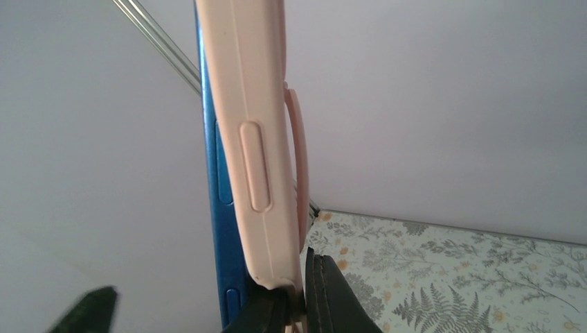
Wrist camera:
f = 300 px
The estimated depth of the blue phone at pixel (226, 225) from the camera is 2.5 inches.
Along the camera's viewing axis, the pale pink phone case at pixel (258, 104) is 1.9 inches out.
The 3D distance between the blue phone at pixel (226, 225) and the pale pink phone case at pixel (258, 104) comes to 1.1 inches.
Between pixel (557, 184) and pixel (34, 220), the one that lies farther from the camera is pixel (34, 220).
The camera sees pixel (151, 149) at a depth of 25.1 inches.
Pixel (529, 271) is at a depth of 18.1 inches.
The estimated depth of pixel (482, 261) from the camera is 20.1 inches.
